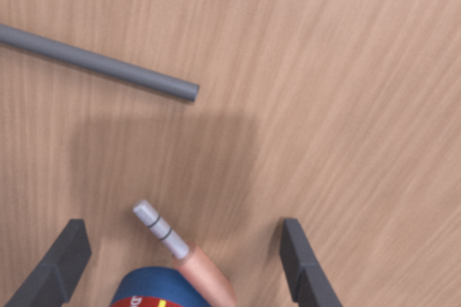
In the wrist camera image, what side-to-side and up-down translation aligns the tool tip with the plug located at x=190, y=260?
Right by 0.2 centimeters, down by 1.0 centimeters
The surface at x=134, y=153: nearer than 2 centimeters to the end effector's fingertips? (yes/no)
No
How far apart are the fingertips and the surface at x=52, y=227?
6.7 centimeters
